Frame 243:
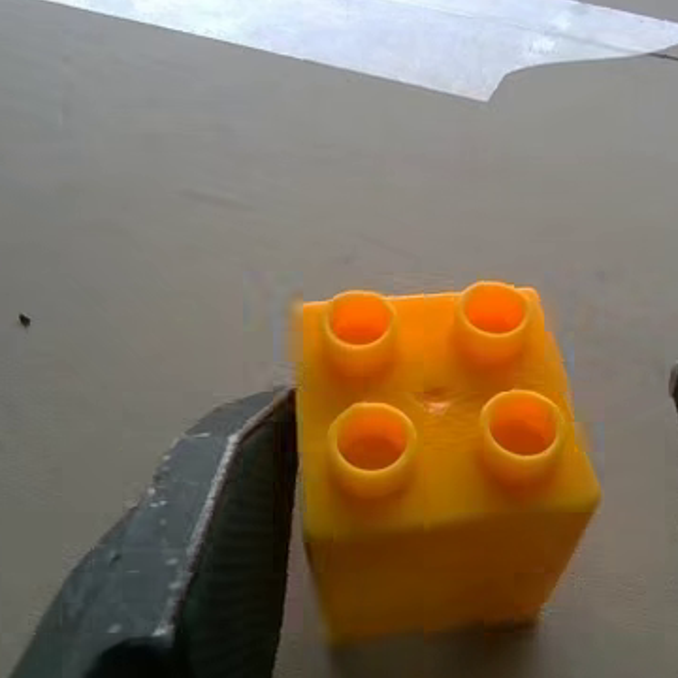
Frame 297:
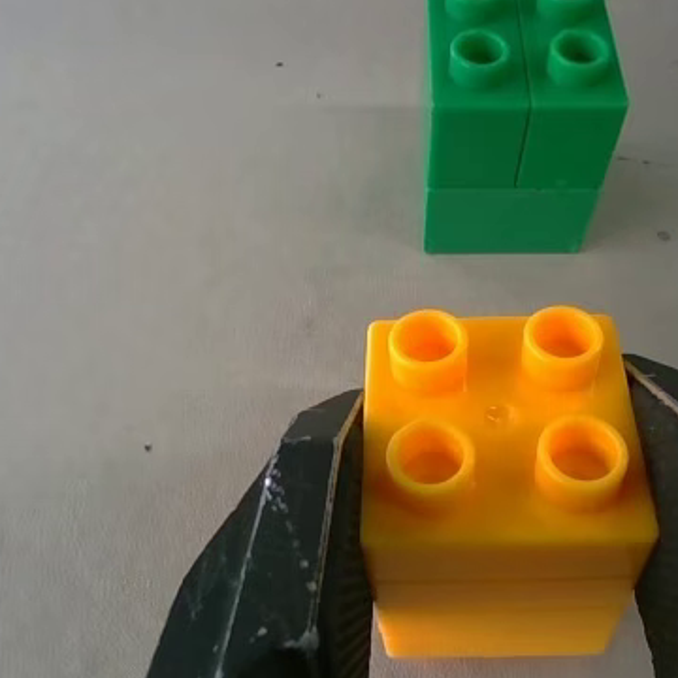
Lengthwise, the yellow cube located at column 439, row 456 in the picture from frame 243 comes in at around 1.8 inches.
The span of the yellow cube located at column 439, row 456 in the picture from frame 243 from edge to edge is 1.3 inches.
